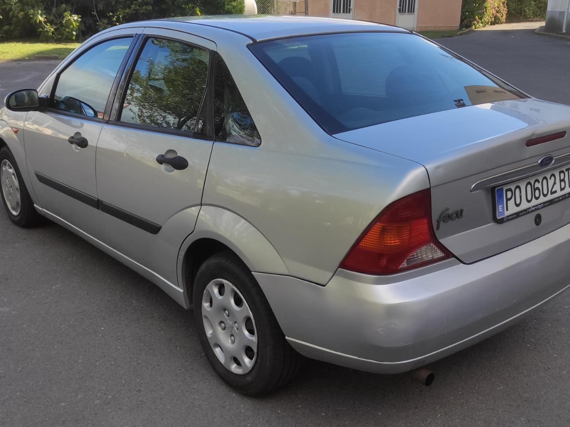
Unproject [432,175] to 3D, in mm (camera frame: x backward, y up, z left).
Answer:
(-2217, 134, -521)

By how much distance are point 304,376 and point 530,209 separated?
1.31 meters

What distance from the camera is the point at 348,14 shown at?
31.6 m

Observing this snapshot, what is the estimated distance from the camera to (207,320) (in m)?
3.02

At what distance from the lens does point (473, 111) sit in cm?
284

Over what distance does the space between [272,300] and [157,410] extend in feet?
2.54

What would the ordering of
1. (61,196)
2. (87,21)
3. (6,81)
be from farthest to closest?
(87,21) → (6,81) → (61,196)

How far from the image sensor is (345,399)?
2.88m

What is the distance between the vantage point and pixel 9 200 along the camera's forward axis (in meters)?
5.06

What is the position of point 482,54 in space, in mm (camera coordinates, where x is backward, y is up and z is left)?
(-18466, 4736, -5899)

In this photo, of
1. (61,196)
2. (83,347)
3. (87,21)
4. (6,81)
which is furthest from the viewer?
(87,21)

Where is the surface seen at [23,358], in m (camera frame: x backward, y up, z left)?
(-3.27, -0.72, 1.30)

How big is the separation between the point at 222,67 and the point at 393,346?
1496 millimetres

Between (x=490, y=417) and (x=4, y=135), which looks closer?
(x=490, y=417)

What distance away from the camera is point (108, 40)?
3886 millimetres

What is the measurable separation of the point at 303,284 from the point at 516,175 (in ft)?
3.14

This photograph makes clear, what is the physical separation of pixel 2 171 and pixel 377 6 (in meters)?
29.3

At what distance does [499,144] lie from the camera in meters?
2.41

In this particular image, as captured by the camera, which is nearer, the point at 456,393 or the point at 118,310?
the point at 456,393

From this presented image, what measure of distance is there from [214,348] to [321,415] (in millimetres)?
597

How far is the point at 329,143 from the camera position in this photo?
96.8 inches

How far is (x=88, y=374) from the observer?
312cm

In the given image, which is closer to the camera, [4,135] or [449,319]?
[449,319]
